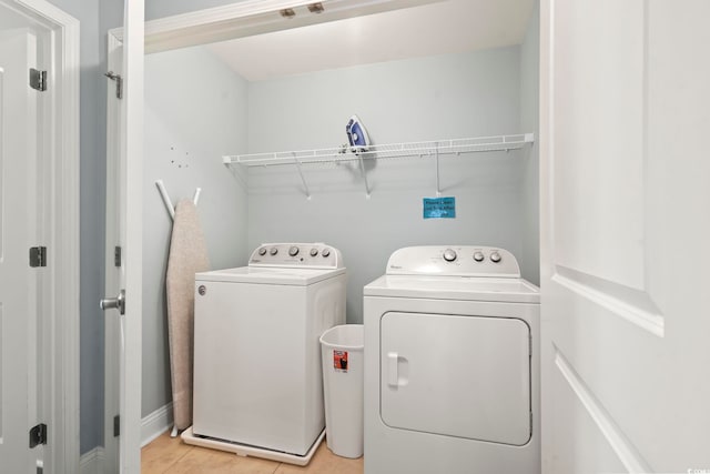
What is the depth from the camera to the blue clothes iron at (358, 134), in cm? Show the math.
Opposite edges: (353, 115), (361, 152)
Real size parallel to the image plane ≈ 27.4 cm
Size in pixels = √((361 - 353)² + (152 - 115)²) = 38 px
Focal length ≈ 320 px
Depth = focal length × real size / size in pixels = 320 × 27.4 / 38 = 230.7 cm
